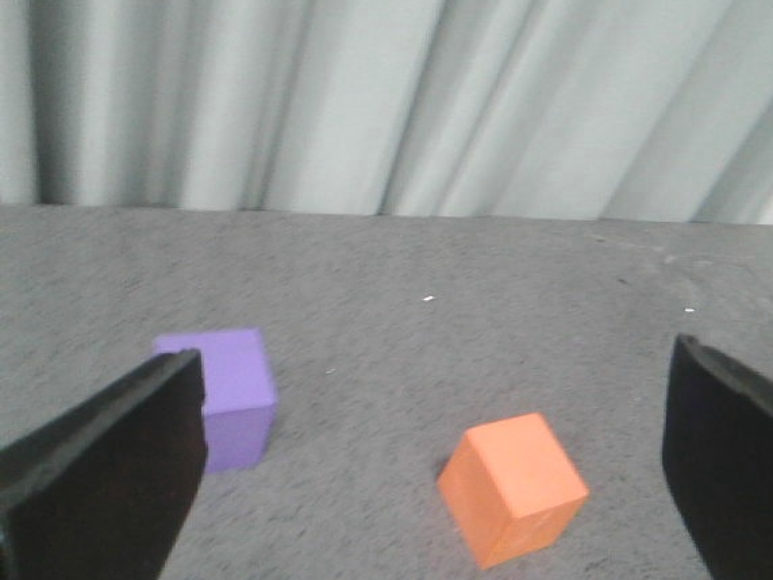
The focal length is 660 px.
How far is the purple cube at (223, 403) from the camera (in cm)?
40.8
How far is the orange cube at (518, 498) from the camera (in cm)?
42.5
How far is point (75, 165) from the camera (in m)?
0.567
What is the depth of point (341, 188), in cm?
66.2
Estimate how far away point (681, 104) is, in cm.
77.1
